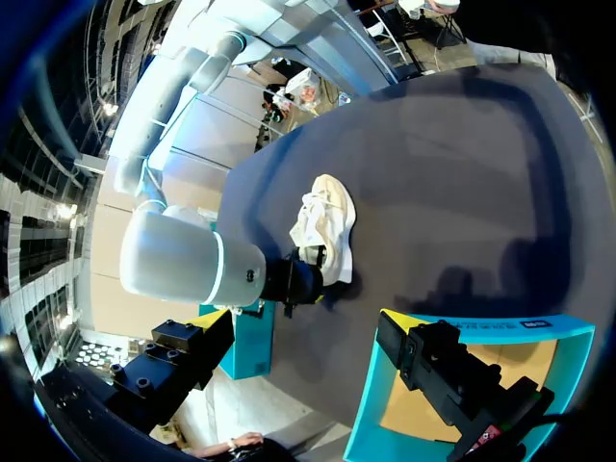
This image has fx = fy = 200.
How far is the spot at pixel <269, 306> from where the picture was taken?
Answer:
The camera is 61.1 cm from the spot at pixel <269, 306>.
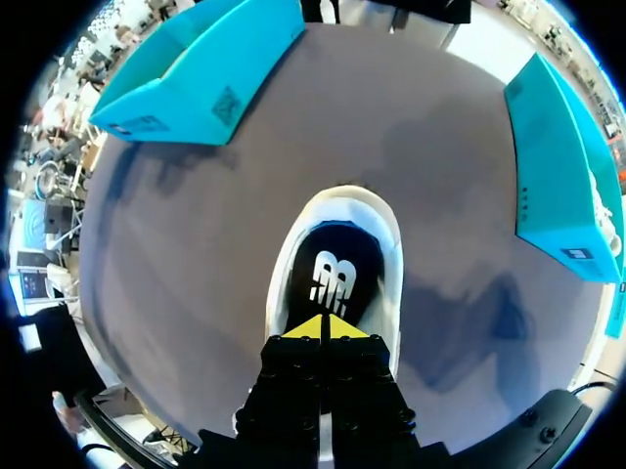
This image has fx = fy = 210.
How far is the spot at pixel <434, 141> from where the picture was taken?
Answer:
The camera is 20.9 cm from the spot at pixel <434, 141>.
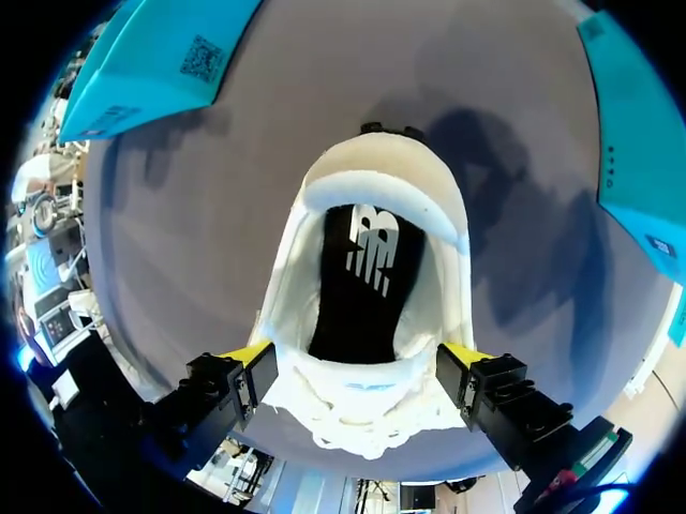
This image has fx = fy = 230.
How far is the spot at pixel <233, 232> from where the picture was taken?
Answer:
The camera is 18.8 cm from the spot at pixel <233, 232>.
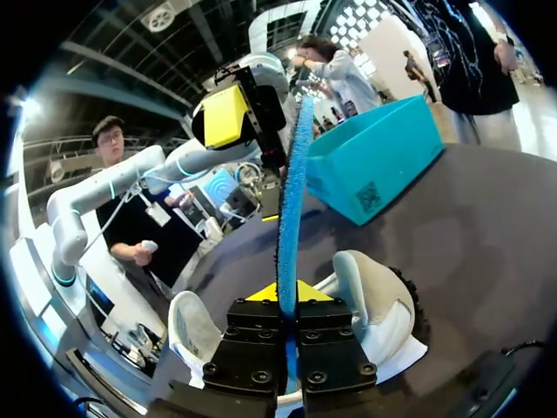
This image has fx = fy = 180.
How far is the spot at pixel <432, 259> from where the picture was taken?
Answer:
The camera is 16.6 cm from the spot at pixel <432, 259>.
